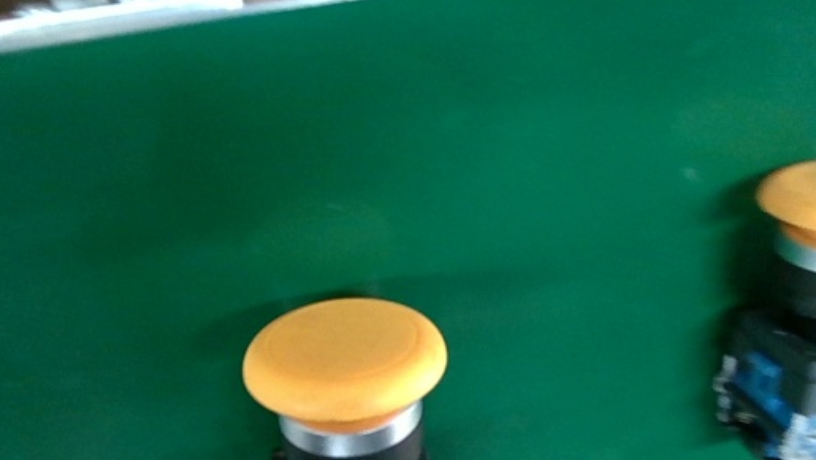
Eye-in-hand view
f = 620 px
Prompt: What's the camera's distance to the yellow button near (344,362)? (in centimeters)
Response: approx. 12.3 centimeters

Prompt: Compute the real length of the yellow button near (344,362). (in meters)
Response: approx. 0.041 meters

